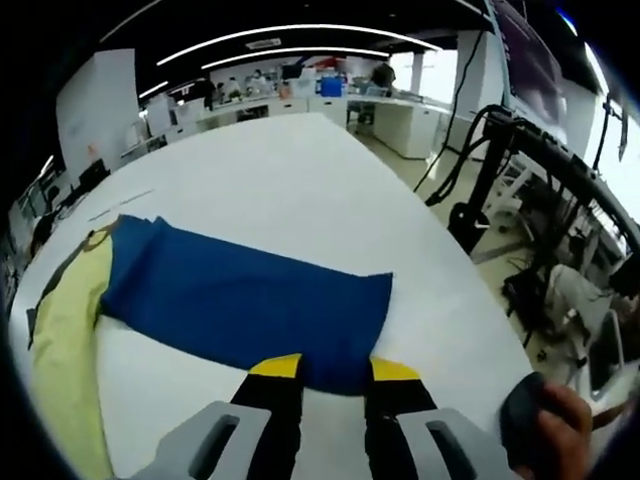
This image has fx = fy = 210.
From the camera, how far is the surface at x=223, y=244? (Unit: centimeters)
20.0 centimeters.

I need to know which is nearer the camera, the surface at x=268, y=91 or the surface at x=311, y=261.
The surface at x=311, y=261.

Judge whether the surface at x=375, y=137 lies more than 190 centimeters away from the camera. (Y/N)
Y.

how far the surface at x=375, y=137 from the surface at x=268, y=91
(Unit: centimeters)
340.8 centimeters.

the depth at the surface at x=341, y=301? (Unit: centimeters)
14.8 centimeters.

